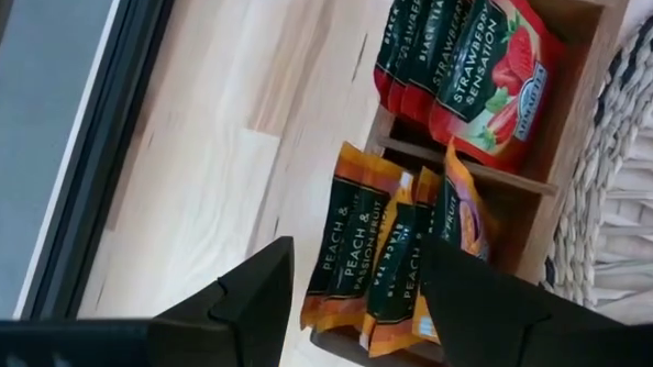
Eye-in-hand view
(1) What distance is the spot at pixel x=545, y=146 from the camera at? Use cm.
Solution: 14.5
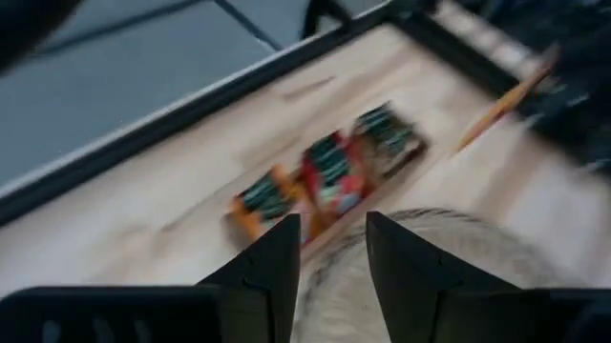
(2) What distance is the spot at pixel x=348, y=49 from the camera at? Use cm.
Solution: 52.1
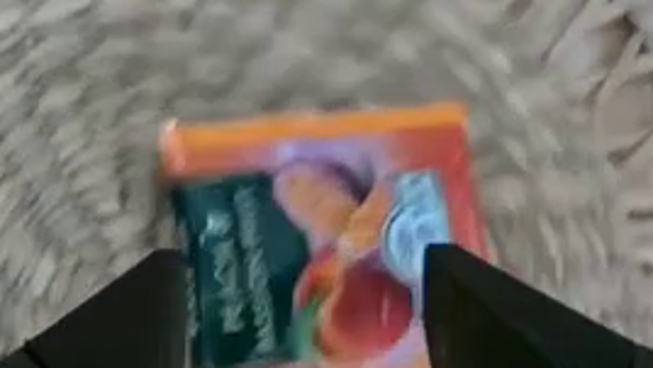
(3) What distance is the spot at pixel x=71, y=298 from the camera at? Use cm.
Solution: 16.7
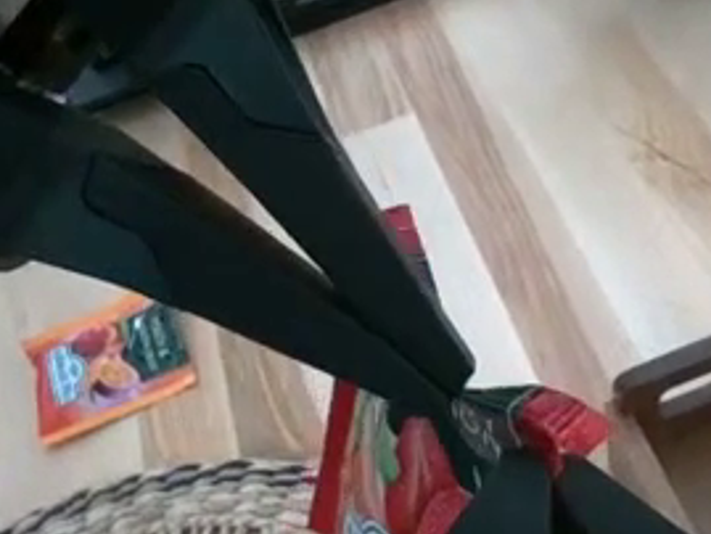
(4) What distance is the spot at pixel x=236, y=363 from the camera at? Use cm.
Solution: 40.4
